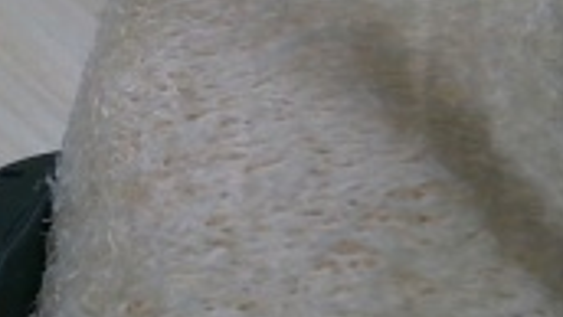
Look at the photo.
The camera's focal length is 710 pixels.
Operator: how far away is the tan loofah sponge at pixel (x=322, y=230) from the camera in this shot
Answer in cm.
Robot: 6.1
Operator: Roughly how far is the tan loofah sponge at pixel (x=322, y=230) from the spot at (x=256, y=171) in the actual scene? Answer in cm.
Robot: 0.8
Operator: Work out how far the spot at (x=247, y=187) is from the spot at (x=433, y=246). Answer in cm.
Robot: 1.7
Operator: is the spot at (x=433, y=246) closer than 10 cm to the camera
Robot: Yes.
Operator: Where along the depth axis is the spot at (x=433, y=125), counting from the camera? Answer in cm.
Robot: 6.8
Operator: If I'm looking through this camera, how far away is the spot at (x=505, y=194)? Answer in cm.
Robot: 6.7
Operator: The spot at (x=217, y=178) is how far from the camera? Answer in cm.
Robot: 6.5
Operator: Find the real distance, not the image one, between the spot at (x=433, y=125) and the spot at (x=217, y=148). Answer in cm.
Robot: 2.0
